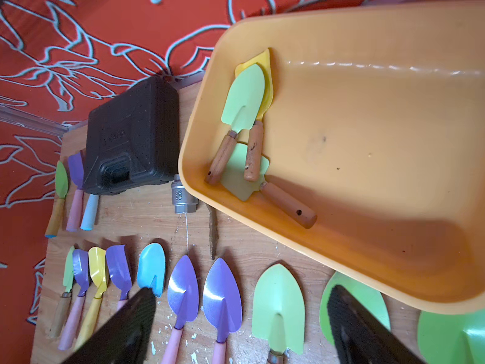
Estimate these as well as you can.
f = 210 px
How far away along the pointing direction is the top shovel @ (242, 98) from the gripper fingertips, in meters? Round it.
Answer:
Roughly 0.30 m ahead of the tips.
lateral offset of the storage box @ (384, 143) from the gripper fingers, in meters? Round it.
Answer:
Roughly 0.17 m to the right.
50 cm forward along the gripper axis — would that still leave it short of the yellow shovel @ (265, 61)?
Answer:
No
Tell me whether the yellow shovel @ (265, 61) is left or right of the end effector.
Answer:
Going by the photo, right.
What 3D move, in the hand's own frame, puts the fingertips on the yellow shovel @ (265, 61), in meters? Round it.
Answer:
You'd move 0.03 m to the right, 0.10 m up and 0.30 m forward.
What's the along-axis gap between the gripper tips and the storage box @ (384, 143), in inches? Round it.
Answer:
7 in.
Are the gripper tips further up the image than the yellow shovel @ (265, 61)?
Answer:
No.
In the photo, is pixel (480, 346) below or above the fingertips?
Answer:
In the photo, pixel (480, 346) is below the fingertips.
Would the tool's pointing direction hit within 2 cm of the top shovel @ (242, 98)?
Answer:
No
